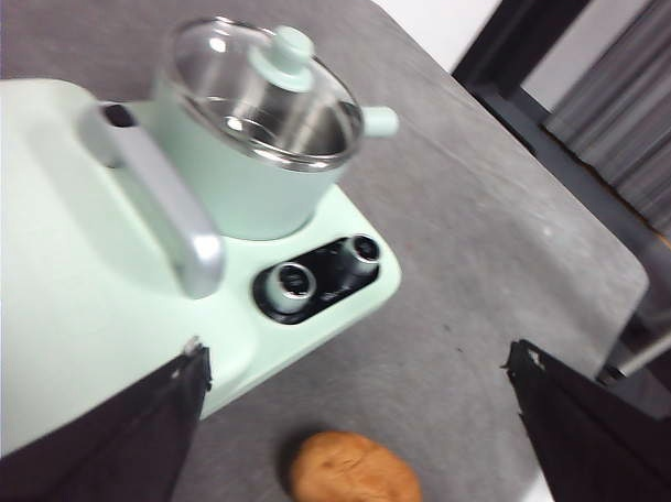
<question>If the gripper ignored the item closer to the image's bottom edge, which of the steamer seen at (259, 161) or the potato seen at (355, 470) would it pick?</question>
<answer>the steamer</answer>
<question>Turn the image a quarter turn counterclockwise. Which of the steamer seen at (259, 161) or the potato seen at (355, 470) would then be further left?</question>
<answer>the steamer</answer>
